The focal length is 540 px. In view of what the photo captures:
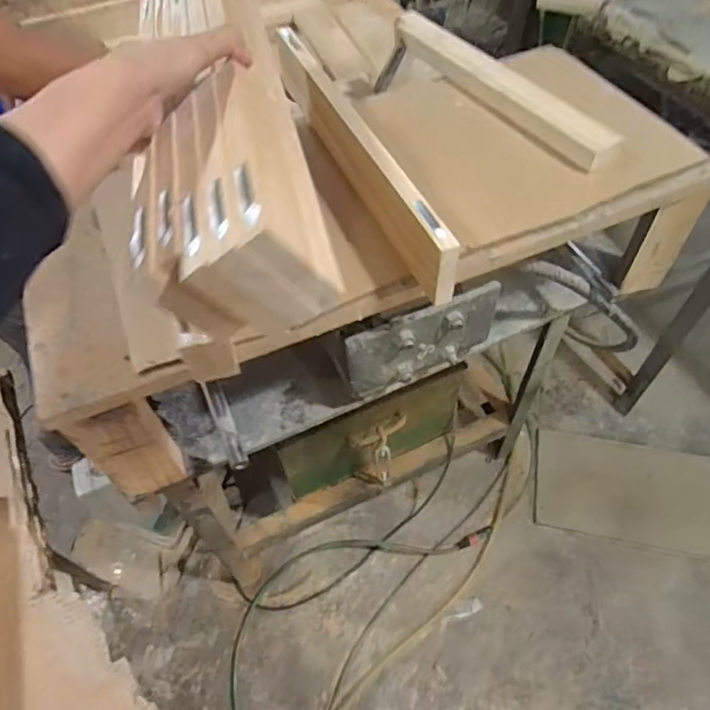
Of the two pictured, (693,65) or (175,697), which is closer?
(693,65)

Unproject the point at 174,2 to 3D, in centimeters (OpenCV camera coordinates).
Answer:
(-18.7, -36.5, 56.2)

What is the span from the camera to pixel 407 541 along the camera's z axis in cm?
143.0

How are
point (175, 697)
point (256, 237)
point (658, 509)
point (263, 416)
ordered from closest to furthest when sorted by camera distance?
point (256, 237), point (263, 416), point (175, 697), point (658, 509)

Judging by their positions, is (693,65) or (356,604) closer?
(693,65)

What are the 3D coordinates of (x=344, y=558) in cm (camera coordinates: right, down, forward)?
(-2.8, 54.3, 144.5)

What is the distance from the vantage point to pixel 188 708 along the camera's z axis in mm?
1251

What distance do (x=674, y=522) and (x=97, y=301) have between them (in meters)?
1.52

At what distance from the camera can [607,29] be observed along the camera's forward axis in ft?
4.02

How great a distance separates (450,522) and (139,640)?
0.84m

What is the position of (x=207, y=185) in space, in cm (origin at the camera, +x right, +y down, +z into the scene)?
(-9.3, -10.7, 34.2)

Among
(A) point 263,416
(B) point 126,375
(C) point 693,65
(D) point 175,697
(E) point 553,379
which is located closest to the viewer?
(B) point 126,375

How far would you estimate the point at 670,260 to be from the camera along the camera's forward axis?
79.0 cm

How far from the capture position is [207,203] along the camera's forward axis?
0.33 metres

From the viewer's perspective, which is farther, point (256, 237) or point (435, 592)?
point (435, 592)

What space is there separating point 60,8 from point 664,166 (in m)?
1.19

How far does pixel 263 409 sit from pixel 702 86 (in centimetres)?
106.4

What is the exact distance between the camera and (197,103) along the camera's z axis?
409 millimetres

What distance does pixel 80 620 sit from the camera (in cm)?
67.7

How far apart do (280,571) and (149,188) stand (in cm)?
125.1

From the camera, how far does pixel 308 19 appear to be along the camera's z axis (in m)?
1.23

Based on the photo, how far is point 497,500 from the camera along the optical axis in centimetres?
149.6

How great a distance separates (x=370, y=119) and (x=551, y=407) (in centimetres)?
116.1
